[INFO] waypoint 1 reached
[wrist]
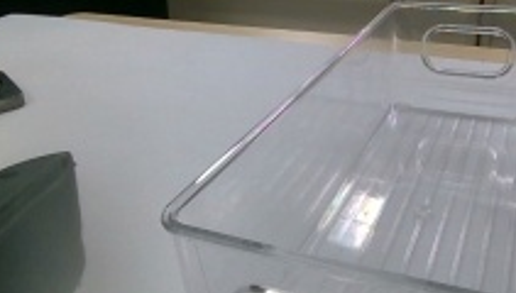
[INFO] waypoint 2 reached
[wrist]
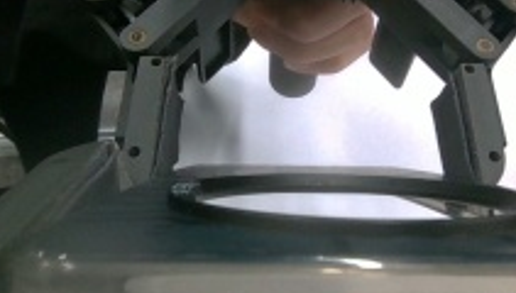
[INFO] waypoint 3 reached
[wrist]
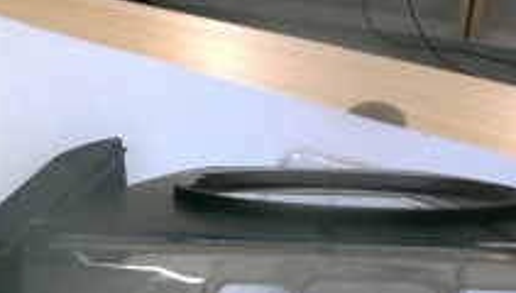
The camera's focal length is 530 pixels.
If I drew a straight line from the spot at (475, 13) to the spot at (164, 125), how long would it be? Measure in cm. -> As the crow flies, the spot at (475, 13) to the spot at (164, 125) is 131.7 cm.
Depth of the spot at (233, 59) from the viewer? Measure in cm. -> The spot at (233, 59) has a depth from the camera of 49.7 cm.
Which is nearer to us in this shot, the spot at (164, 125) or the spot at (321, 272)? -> In the comparison between the spot at (164, 125) and the spot at (321, 272), the closer to the camera is the spot at (321, 272).
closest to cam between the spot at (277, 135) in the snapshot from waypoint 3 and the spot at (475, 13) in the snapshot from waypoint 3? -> Of the two, the spot at (277, 135) in the snapshot from waypoint 3 and the spot at (475, 13) in the snapshot from waypoint 3, the one nearest the camera is the spot at (277, 135) in the snapshot from waypoint 3.
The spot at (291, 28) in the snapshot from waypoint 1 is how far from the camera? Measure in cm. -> The spot at (291, 28) in the snapshot from waypoint 1 sits 172.3 cm from the camera.
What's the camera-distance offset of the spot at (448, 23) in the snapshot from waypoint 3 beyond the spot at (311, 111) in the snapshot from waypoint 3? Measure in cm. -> The spot at (448, 23) in the snapshot from waypoint 3 is farther from the camera than the spot at (311, 111) in the snapshot from waypoint 3 by 122.5 cm.
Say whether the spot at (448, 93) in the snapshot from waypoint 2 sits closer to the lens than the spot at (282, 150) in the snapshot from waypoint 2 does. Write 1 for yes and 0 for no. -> 1
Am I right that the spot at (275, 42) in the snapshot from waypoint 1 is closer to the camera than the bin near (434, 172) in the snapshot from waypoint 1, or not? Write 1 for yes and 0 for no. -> 0
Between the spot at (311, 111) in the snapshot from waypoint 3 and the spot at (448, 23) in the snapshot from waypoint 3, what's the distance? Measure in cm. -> As the crow flies, the spot at (311, 111) in the snapshot from waypoint 3 to the spot at (448, 23) in the snapshot from waypoint 3 is 139.5 cm.
